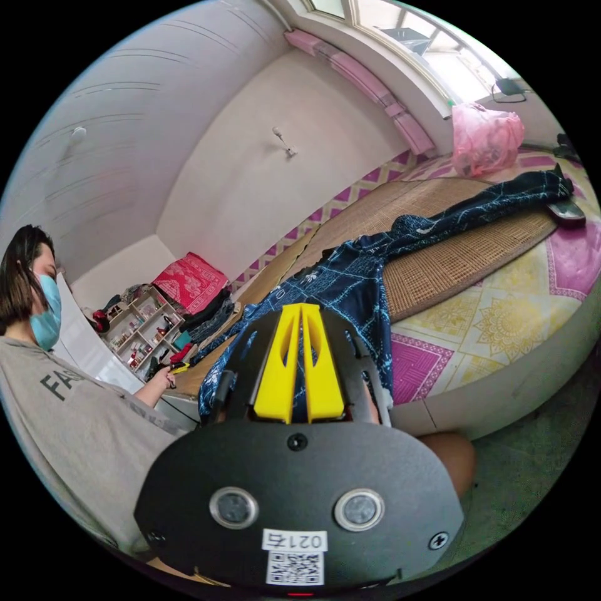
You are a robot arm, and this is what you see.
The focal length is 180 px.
[request] The surface at (421, 302) — depth?
1: 1.31 m
2: 0.22 m
3: 0.72 m
4: 0.40 m
[reply] 2
[request] What's the z-distance of the surface at (287, 215) from the camera?
1: 4.35 m
2: 2.08 m
3: 9.12 m
[reply] 2
[request] Along the viewing direction, how far away is the surface at (362, 191)?
1: 1.69 m
2: 3.71 m
[reply] 1
[request] Along the viewing direction, how far away is the surface at (279, 216)?
1: 4.59 m
2: 2.11 m
[reply] 2
[request] i need the depth for the surface at (243, 275)
1: 1.66 m
2: 0.97 m
3: 0.57 m
4: 2.81 m
[reply] 4
